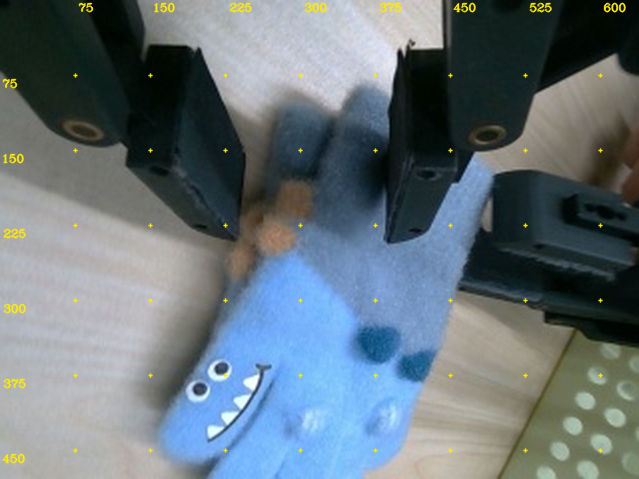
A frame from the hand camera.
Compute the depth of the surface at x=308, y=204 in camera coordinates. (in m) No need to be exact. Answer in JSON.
{"estimate_m": 0.11}
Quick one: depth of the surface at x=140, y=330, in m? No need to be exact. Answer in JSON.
{"estimate_m": 0.11}
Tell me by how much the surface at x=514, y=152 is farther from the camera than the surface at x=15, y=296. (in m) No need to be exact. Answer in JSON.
{"estimate_m": 0.07}
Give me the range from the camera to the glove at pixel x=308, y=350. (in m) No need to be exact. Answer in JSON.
{"estimate_m": 0.12}
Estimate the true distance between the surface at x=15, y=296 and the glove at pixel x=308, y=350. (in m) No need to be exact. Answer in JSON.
{"estimate_m": 0.07}
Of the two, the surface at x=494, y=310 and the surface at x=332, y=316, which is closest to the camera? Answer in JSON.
{"estimate": "surface at x=332, y=316"}
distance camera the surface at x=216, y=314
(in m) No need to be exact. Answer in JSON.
{"estimate_m": 0.12}
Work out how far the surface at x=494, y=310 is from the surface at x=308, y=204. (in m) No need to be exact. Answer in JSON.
{"estimate_m": 0.13}
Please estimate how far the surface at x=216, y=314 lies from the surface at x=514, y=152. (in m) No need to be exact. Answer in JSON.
{"estimate_m": 0.13}
